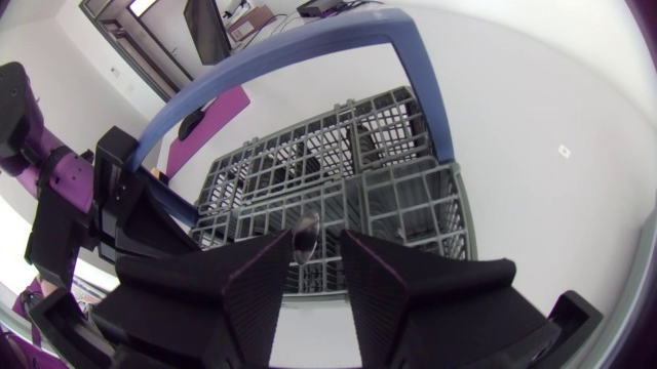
Range to point 184,27? Use mm. Digits only.

3018

closer to camera: point 163,15 or point 310,96?

point 310,96

Check: point 130,146 nearer than 40mm to camera? Reply YES or NO.

NO

